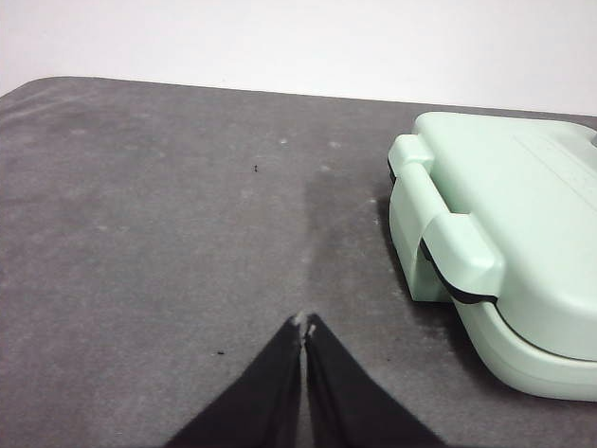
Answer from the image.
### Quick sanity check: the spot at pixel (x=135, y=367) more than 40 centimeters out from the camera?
Nope.

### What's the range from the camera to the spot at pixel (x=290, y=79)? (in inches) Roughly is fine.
Roughly 27 inches.

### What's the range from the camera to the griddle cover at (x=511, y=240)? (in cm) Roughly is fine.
Roughly 22 centimeters.

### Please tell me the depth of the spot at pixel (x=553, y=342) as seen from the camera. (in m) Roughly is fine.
Roughly 0.20 meters.

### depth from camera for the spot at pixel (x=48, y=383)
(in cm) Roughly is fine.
Roughly 23 centimeters.

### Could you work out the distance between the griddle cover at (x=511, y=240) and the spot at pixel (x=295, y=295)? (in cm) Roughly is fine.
Roughly 14 centimeters.

